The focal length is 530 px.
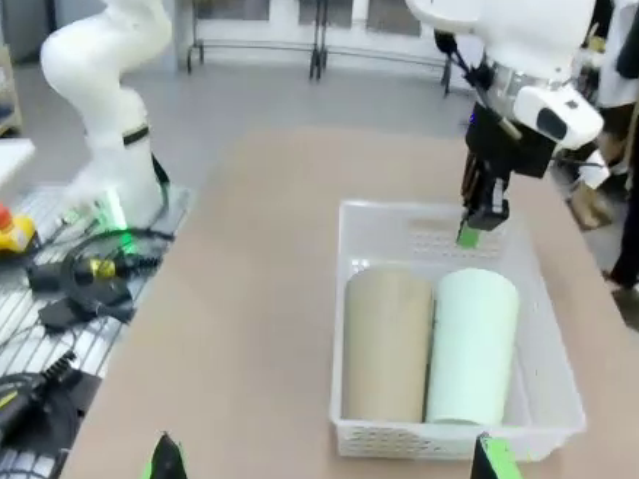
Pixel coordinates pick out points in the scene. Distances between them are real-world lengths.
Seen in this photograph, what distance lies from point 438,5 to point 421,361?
0.314m

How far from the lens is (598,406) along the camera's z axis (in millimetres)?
478

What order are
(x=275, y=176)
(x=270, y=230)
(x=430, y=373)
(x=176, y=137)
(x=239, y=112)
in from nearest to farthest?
(x=430, y=373)
(x=270, y=230)
(x=275, y=176)
(x=176, y=137)
(x=239, y=112)

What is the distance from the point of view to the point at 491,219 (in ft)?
1.689

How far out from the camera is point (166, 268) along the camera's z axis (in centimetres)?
63.8

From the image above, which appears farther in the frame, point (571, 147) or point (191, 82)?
point (191, 82)

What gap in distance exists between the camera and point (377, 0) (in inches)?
142.32

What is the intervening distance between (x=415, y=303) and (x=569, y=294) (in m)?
0.289

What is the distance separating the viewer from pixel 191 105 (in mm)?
3271

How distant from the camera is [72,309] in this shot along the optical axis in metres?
0.753

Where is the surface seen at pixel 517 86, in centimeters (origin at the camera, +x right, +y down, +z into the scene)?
(17.2, -13.8, 43.2)

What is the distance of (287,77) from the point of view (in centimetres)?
374.4

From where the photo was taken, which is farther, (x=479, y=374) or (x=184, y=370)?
(x=184, y=370)

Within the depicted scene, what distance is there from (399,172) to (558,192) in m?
0.280

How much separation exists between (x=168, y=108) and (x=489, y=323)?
3.154 meters

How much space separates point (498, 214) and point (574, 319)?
200 mm

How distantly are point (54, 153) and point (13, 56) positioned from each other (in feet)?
7.704

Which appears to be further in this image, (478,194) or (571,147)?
(478,194)

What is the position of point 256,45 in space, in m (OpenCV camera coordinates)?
(-0.488, -1.501, 3.890)

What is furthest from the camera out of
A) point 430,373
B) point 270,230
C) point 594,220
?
point 594,220

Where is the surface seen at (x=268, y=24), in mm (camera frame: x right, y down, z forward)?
(-394, -1642, 3787)

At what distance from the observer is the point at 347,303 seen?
481 millimetres

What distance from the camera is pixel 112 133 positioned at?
0.822 metres
